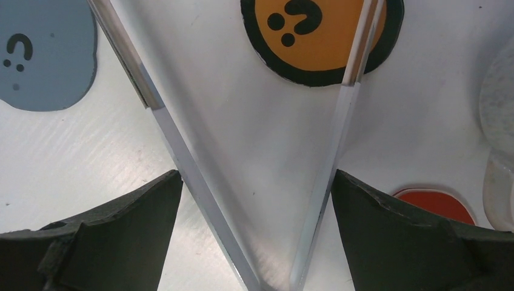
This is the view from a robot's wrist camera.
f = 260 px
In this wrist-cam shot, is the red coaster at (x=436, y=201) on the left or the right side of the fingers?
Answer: It's right for the red coaster at (x=436, y=201).
